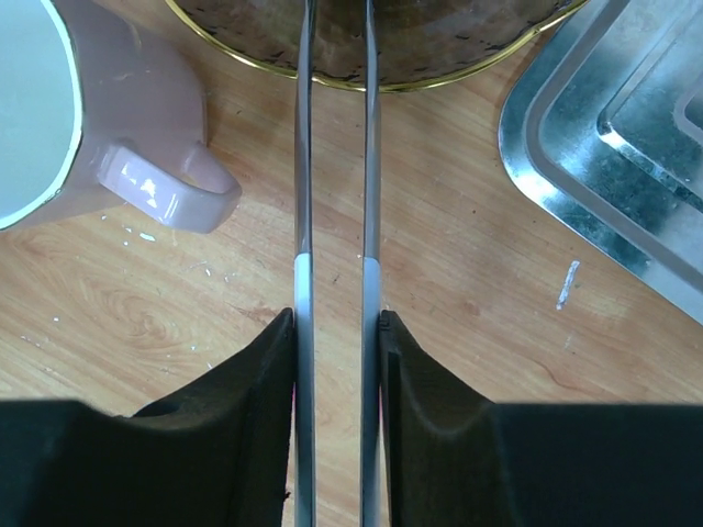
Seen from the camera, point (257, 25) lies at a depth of 0.215 m.
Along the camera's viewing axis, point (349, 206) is 0.239 m out.
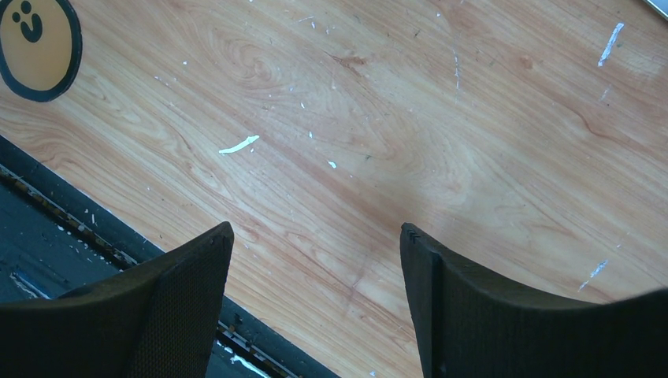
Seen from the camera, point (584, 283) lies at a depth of 0.226 m.
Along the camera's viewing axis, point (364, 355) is 0.259 m out.
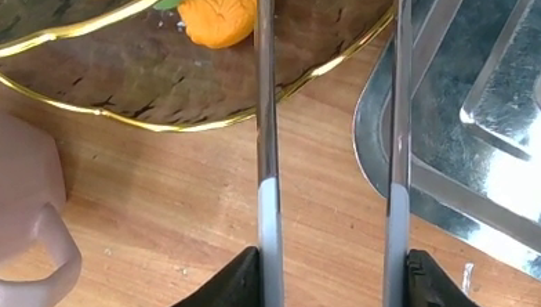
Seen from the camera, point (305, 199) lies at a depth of 0.272 m.
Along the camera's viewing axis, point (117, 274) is 0.301 m out.
